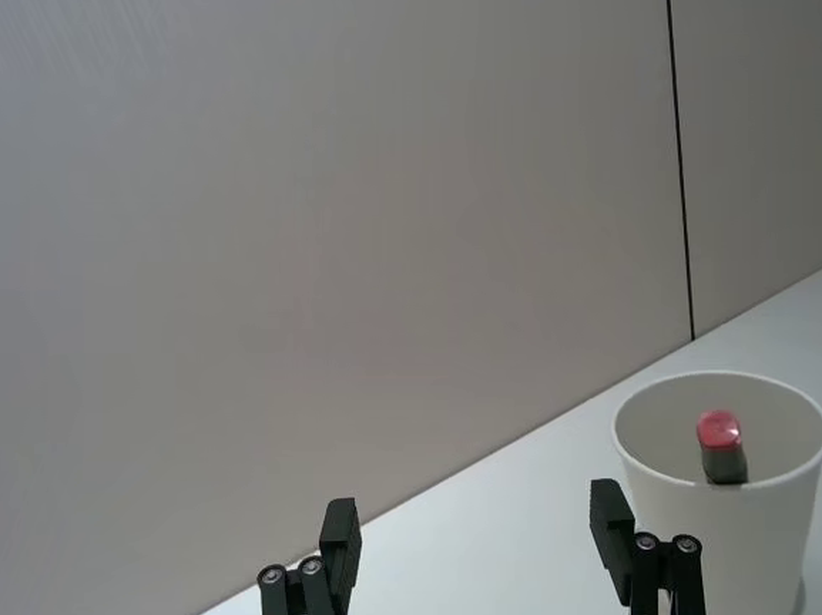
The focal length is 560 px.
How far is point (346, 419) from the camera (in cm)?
37.9
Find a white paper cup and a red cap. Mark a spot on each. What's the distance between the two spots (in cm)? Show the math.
White paper cup: pixel (752, 526), depth: about 21.4 cm
Red cap: pixel (717, 426), depth: about 18.7 cm
Difference in the image plane: about 5.1 cm
Depth difference = 21.4 - 18.7 = 2.7 cm
Total distance = sqrt(difference in the image plane^2 + depth difference^2) = sqrt(5.1^2 + 2.7^2) = 5.8 cm
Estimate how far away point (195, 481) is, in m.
0.339
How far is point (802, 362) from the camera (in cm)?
46.7
